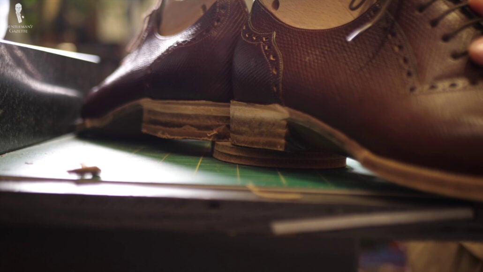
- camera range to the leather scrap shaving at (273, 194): 37.8 centimeters
